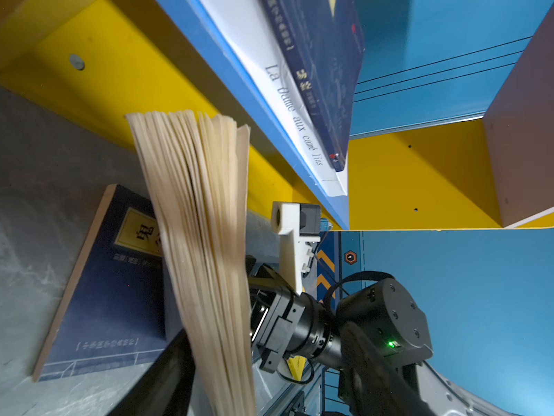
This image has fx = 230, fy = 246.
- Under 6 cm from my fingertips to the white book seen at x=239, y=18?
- No
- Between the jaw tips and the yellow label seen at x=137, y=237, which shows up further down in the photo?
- The jaw tips
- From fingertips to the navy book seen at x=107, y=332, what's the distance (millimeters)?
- About 158 mm
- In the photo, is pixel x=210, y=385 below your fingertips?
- Yes
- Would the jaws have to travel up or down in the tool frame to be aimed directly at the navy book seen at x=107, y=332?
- Down
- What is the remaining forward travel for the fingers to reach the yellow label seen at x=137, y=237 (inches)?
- About 4.4 in
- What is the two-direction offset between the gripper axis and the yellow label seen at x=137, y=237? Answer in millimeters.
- Left 115 mm and down 28 mm
